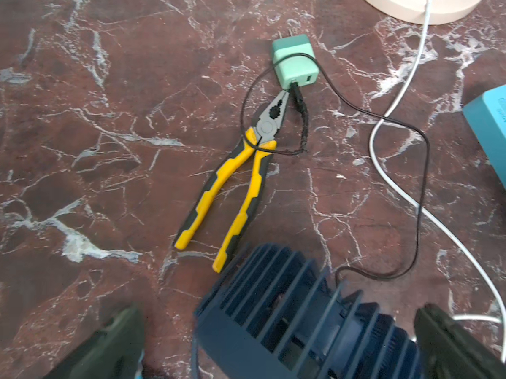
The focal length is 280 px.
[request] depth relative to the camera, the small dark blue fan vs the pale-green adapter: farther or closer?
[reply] closer
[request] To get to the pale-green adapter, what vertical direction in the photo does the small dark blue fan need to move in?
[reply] up
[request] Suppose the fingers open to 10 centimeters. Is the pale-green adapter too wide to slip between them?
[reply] no
